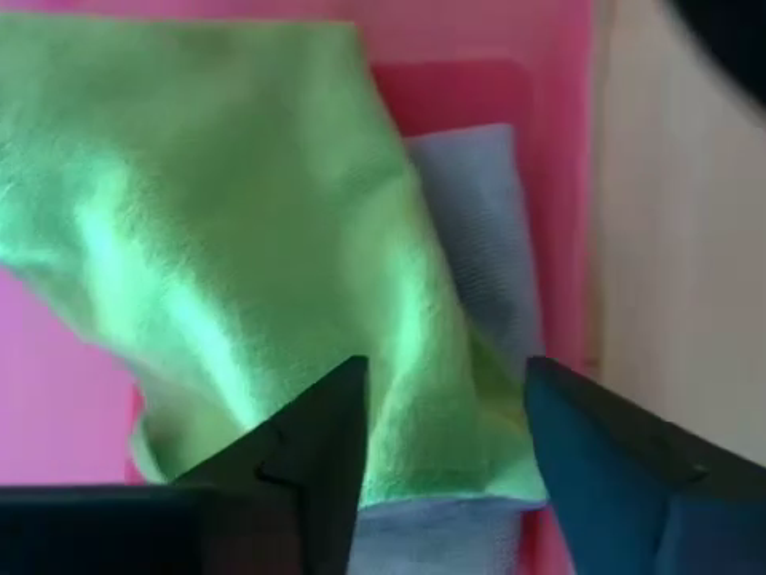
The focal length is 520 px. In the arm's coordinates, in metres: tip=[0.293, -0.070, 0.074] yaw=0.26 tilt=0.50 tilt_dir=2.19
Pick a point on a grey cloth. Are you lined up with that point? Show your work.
Grey cloth: pixel (428, 535)
Spot straight below the gripper: (465, 378)
Error right in the image: about -0.016 m
Error up in the image: about -0.054 m
Image right, in the arm's axes = (cos(yaw), sin(yaw)) = (cos(0.26), sin(0.26)) = (0.966, 0.257)
Image up, in the arm's axes = (-sin(yaw), cos(yaw)) = (-0.257, 0.966)
Move = error right * image right + error up * image up = -0.016 * (0.966, 0.257) + (-0.054) * (-0.257, 0.966) = (-0.002, -0.056) m
Goal = tip + move = (0.293, -0.070) + (-0.002, -0.056) = (0.291, -0.126) m
Distance to move = sqrt((-0.002)^2 + (-0.056)^2) = 0.056 m
Lined up (within 0.02 m)? 0.056 >= 0.02, so no
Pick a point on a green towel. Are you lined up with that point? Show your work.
Green towel: pixel (161, 158)
Spot straight below the gripper: (465, 378)
Error right in the image: about -0.087 m
Error up in the image: about 0.062 m
Image right, in the arm's axes = (cos(yaw), sin(yaw)) = (cos(0.26), sin(0.26)) = (0.966, 0.257)
Image up, in the arm's axes = (-sin(yaw), cos(yaw)) = (-0.257, 0.966)
Move = error right * image right + error up * image up = -0.087 * (0.966, 0.257) + 0.062 * (-0.257, 0.966) = (-0.100, 0.038) m
Goal = tip + move = (0.293, -0.070) + (-0.100, 0.038) = (0.193, -0.032) m
Distance to move = sqrt((-0.100)^2 + 0.038^2) = 0.107 m
Lined up (within 0.02 m)? 0.107 >= 0.02, so no
